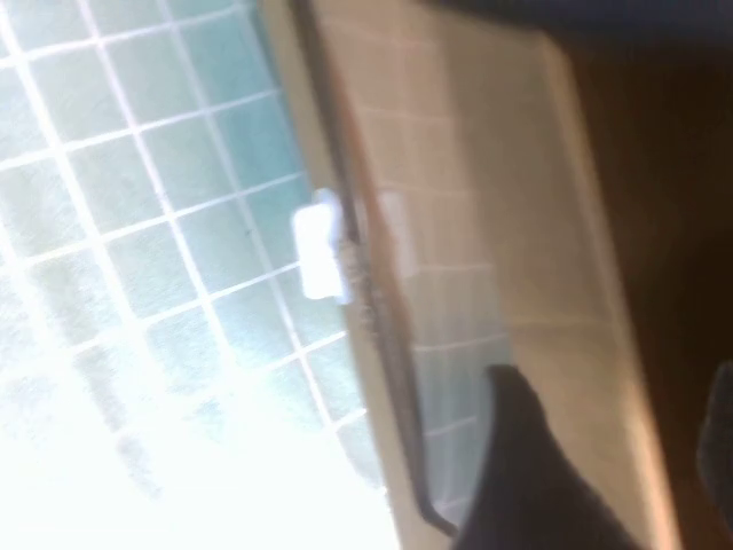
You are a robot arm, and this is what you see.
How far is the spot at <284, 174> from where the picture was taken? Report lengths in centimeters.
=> 39.8 cm
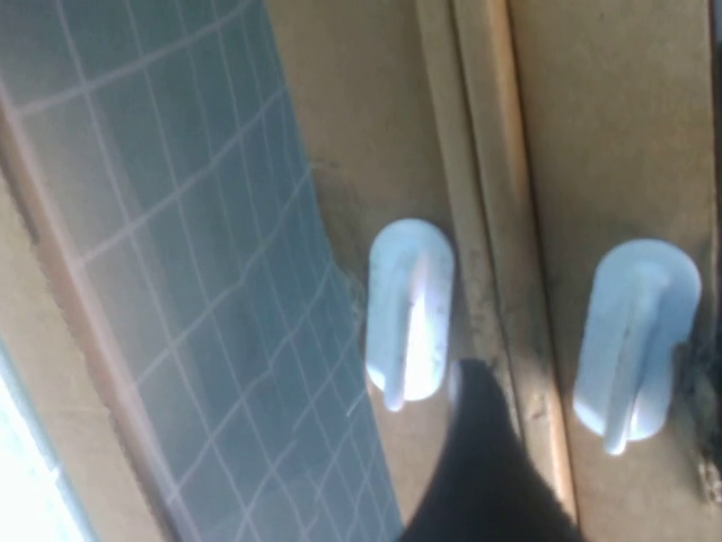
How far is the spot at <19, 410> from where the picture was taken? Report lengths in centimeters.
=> 19.1 cm
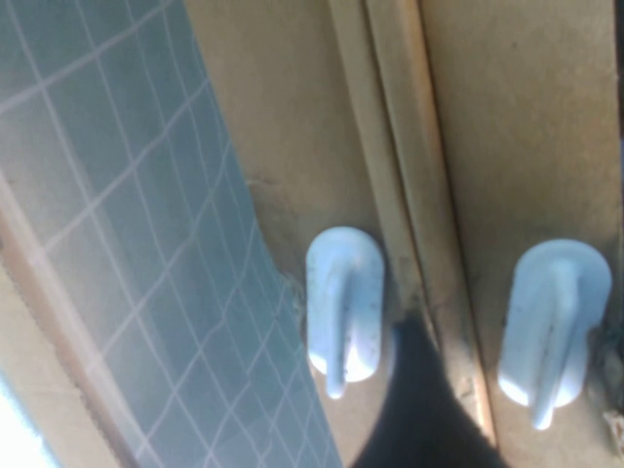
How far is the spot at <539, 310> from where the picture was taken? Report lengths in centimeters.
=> 10.8 cm
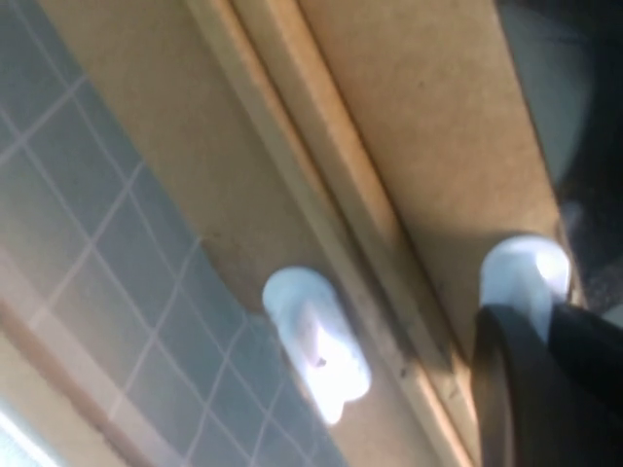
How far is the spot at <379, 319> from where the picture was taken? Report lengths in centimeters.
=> 11.8 cm
